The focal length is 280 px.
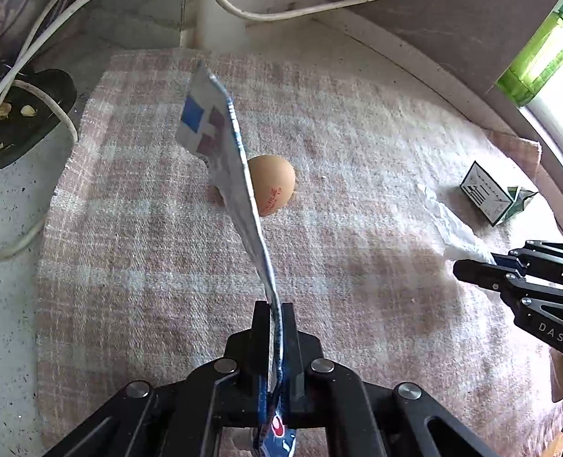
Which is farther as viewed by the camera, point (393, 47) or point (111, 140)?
point (393, 47)

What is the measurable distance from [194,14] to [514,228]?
1.412ft

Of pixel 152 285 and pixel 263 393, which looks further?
pixel 152 285

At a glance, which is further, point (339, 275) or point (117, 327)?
point (339, 275)

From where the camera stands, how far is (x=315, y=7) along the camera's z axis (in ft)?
0.641

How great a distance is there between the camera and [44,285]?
0.419 feet

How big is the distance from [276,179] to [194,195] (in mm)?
56

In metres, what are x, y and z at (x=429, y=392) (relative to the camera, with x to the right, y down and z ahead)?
(0.111, 0.120, 0.161)

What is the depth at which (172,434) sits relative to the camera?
1.77 inches

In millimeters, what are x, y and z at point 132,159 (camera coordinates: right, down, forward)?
(-108, -52, 182)

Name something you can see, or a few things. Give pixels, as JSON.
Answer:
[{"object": "flattened toothpaste tube", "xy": [225, 166]}]

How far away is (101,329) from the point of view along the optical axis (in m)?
0.131

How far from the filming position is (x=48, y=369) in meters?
0.109

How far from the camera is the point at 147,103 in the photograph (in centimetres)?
20.6

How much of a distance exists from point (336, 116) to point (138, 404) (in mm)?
271

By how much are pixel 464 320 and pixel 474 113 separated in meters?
0.371

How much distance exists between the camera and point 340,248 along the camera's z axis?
195 mm

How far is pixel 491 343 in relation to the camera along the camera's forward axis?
0.188 m
